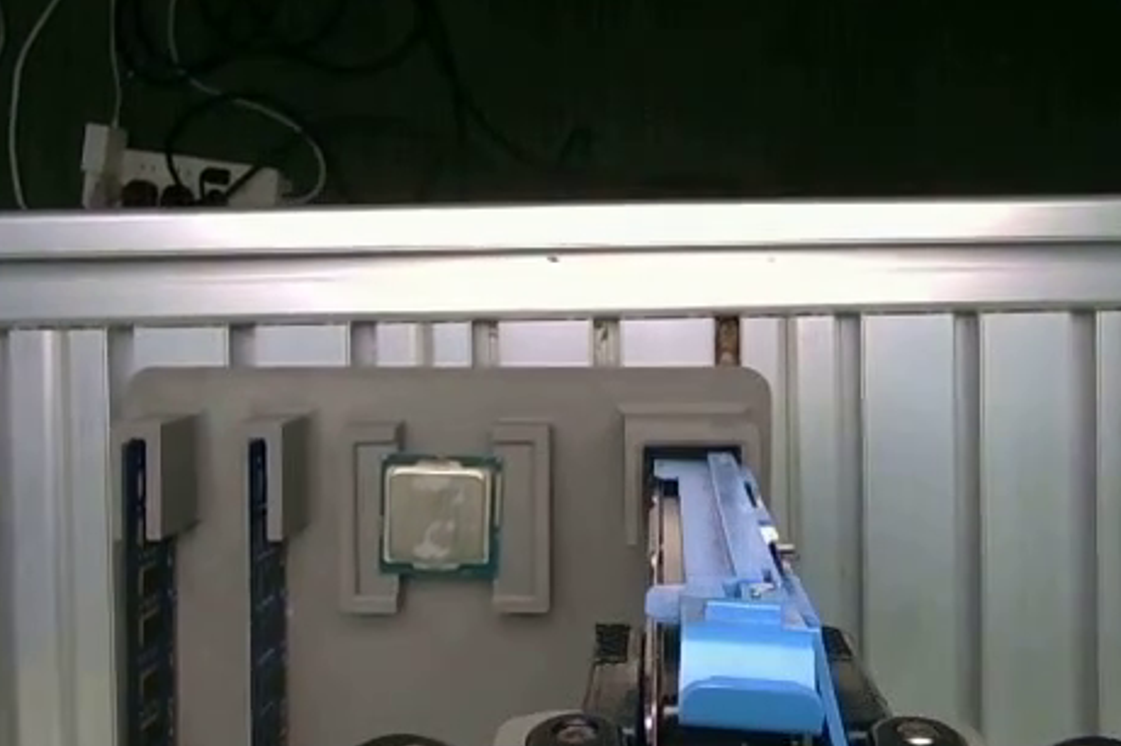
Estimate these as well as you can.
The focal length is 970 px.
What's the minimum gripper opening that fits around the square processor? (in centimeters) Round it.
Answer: Side to side, the width of the square processor is about 4 cm.
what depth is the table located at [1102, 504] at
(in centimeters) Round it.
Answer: The depth of the table is 32 cm.
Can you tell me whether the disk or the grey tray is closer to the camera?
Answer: Of the disk and the grey tray, the one in front from the camera's view is the disk.
